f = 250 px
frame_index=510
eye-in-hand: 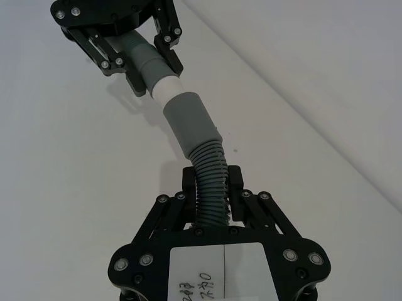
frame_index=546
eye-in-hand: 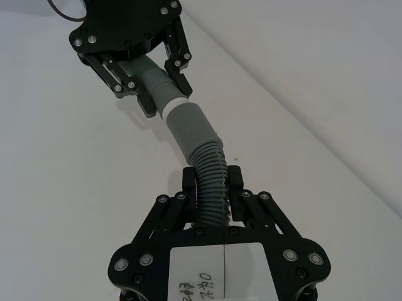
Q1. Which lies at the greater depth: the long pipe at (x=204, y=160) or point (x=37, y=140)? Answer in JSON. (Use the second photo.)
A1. {"result": "point (x=37, y=140)"}

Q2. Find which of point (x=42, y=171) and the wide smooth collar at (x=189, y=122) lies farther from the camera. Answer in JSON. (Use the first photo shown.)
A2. {"result": "point (x=42, y=171)"}

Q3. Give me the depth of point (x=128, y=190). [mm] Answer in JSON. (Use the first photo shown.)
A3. {"result_mm": 247}

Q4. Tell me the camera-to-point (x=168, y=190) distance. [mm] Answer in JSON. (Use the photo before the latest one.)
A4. {"result_mm": 255}

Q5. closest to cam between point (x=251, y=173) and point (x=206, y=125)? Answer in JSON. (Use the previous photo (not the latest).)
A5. {"result": "point (x=206, y=125)"}

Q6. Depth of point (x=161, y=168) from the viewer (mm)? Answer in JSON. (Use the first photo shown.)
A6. {"result_mm": 268}

